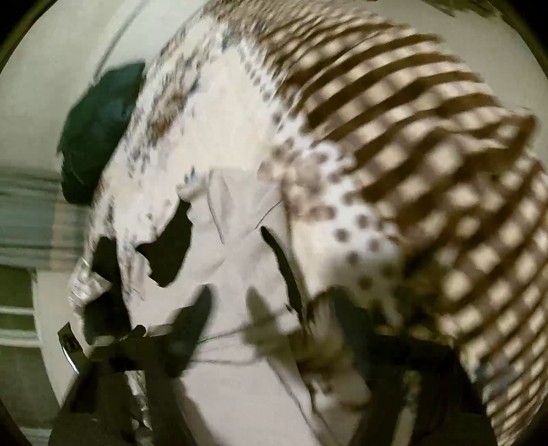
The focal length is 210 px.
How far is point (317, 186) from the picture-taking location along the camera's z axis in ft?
0.573

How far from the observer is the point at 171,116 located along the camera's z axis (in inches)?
15.29

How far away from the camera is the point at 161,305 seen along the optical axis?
0.318m

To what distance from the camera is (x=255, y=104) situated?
22.7 cm

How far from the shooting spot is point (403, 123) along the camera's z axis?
0.424 ft

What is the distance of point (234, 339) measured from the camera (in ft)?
0.681

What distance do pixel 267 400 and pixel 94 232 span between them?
1.171 meters

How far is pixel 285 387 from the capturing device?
0.170 m

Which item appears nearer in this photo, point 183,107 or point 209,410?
point 209,410

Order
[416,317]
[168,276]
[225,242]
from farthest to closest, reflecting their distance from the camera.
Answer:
[168,276]
[225,242]
[416,317]

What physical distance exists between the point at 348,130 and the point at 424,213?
0.094m

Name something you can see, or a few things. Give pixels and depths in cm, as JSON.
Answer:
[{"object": "brown checked blanket", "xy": [428, 154], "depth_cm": 11.8}, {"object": "black garment", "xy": [168, 254], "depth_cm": 30.7}, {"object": "white garment", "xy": [236, 247], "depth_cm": 21.5}]

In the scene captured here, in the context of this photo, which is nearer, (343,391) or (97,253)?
(343,391)

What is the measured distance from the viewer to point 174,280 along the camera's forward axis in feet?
0.953

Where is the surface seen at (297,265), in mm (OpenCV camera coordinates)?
(22, 27, 179)

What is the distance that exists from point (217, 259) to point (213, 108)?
0.763ft

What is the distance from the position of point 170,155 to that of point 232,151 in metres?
0.189

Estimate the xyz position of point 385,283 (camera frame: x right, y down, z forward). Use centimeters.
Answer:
(8.1, 3.6, 13.4)
